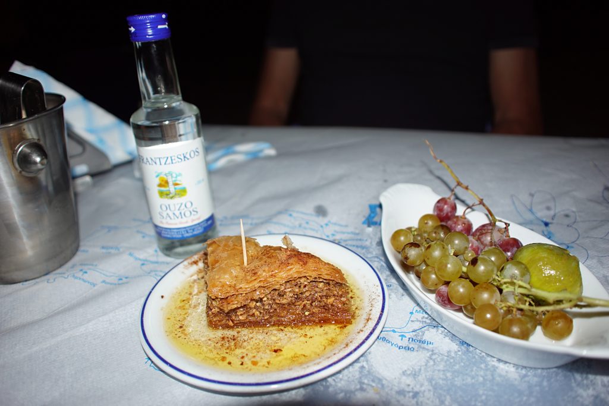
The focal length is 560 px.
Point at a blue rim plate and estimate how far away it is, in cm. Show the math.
Pixel: (281, 377)
Opposite edges: (146, 351), (385, 304)
Span in pixels = sqrt((385 - 146)**2 + (351 - 304)**2) = 244 px
Physical span ~ 16.5 cm
Depth = focal length * physical span / span in pixels = 560 * 16.5 / 244 = 37.9 cm
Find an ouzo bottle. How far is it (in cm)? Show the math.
Pixel: (169, 144)
Opposite edges: (147, 15), (188, 254)
Span in pixels = sqrt((188 - 147)**2 + (254 - 15)**2) = 242 px
Physical span ~ 20.5 cm
Depth = focal length * physical span / span in pixels = 560 * 20.5 / 242 = 47.4 cm
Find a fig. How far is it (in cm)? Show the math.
Pixel: (551, 268)
Opposite edges: (518, 248), (583, 287)
Span in pixels = sqrt((583 - 518)**2 + (287 - 248)**2) = 76 px
Physical span ~ 5.1 cm
Depth = focal length * physical span / span in pixels = 560 * 5.1 / 76 = 37.6 cm
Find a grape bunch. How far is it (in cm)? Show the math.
Pixel: (476, 272)
Opposite edges: (408, 226), (564, 337)
Span in pixels = sqrt((564 - 408)**2 + (337 - 226)**2) = 191 px
Physical span ~ 13.4 cm
Depth = focal length * physical span / span in pixels = 560 * 13.4 / 191 = 39.3 cm
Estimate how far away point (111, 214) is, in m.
0.601
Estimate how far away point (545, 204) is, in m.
0.549
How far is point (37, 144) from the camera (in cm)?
43.4
